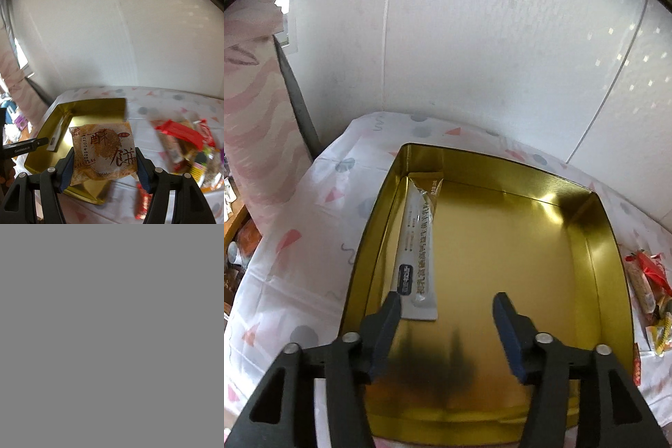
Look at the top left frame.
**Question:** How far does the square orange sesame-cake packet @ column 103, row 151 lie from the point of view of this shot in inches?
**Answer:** 3.9 in.

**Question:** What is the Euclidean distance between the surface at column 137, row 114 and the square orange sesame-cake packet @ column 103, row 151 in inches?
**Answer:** 8.9 in.

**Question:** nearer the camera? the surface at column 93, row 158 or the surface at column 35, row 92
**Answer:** The surface at column 93, row 158.

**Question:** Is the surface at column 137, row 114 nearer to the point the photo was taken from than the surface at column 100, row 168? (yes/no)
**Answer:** No.

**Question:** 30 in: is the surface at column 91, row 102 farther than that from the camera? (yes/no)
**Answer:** No.

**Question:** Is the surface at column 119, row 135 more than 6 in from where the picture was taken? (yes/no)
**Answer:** No.

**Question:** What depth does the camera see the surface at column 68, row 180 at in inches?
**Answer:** 2.9 in.

